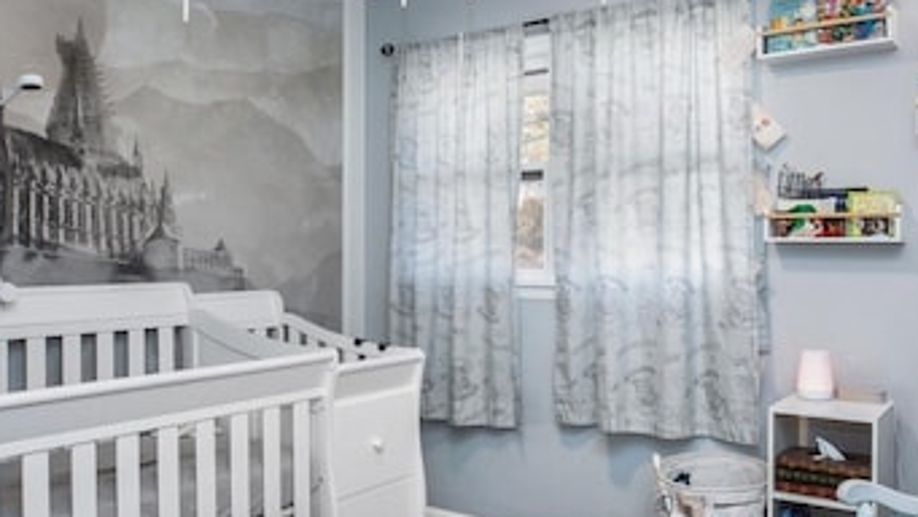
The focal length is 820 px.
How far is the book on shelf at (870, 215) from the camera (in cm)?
252.9
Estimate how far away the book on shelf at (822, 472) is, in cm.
238.1
